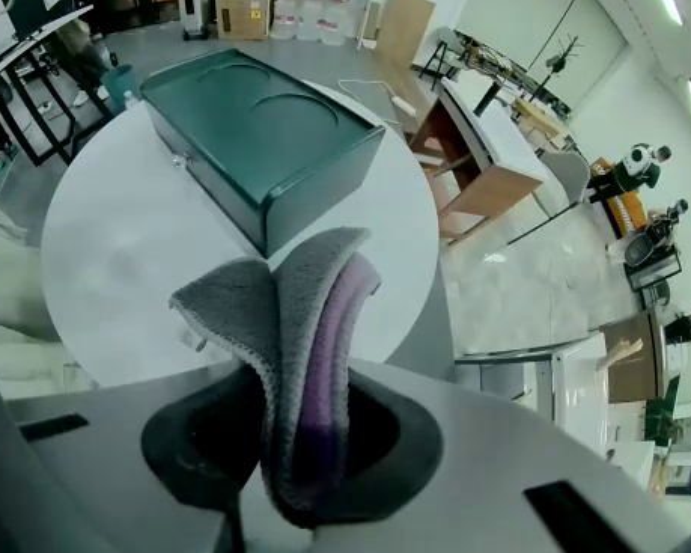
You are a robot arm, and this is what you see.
what's the real distance point (179,205) to point (392,271)
(Unit: metres) Just the number. Answer: 0.23
what's the real distance point (294,152) to point (484,140)
(Unit: metres) Just the number. Answer: 1.00
what's the real distance point (450,353) to point (163,171)
(Unit: metres) Just the number. Answer: 1.15
